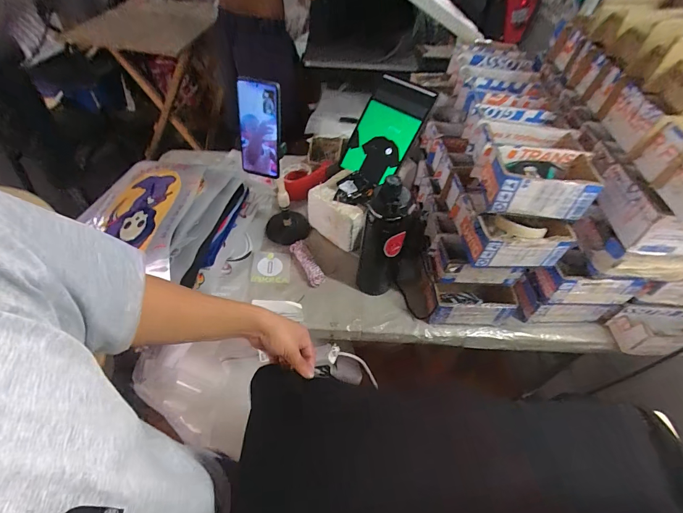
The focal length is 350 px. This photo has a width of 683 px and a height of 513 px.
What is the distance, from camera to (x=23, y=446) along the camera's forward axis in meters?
0.178

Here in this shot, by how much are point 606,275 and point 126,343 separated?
2.432 ft

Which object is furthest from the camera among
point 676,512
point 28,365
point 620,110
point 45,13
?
point 45,13

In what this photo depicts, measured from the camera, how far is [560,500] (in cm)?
47.3

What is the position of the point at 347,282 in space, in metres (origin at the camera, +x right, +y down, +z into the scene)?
(0.014, 0.061, 0.806)

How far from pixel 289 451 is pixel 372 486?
13.8cm

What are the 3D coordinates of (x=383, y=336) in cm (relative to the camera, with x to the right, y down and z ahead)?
(8.6, 16.5, 71.9)

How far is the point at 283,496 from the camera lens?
540mm

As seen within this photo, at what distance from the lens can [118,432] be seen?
0.838ft

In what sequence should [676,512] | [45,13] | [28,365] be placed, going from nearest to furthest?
[28,365] → [676,512] → [45,13]

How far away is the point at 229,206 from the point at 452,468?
685 mm

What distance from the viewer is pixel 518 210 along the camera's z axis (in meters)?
0.570

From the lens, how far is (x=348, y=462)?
1.801 feet

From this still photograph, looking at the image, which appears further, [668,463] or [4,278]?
[668,463]

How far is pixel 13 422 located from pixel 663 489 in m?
0.667

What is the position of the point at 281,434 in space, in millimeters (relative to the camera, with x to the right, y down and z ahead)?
(-97, 288, 565)

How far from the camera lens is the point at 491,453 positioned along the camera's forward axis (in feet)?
1.686

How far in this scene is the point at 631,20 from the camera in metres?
0.575

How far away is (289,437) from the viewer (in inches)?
22.20

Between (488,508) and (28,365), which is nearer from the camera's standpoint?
(28,365)

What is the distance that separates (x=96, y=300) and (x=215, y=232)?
48.7 centimetres

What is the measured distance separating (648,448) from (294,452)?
500 mm

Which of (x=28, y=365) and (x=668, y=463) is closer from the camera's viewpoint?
(x=28, y=365)
